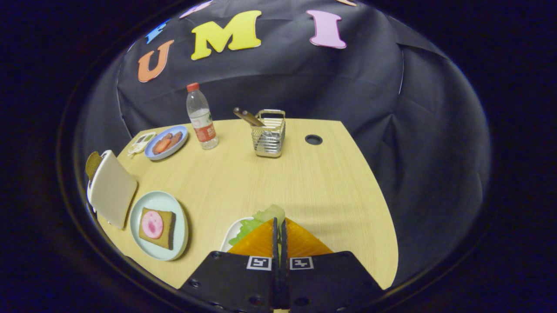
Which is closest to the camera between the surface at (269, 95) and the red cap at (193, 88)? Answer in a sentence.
The closer one is the red cap at (193, 88).

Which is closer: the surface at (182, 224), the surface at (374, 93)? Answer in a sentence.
The surface at (182, 224) is closest.

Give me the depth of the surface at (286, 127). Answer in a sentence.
I'd say 0.496 meters.

